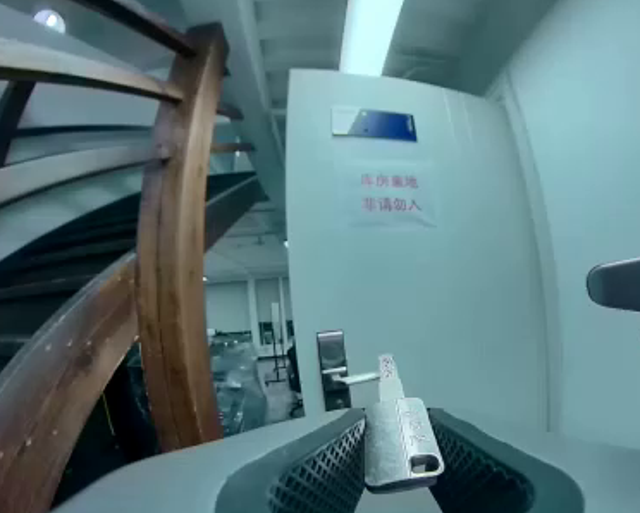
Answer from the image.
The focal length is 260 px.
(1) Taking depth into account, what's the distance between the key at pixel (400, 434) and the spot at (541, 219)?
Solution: approx. 0.981m
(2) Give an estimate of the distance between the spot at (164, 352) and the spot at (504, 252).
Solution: approx. 1.062m
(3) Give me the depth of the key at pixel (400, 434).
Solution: approx. 0.077m
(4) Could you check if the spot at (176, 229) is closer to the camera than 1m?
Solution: yep
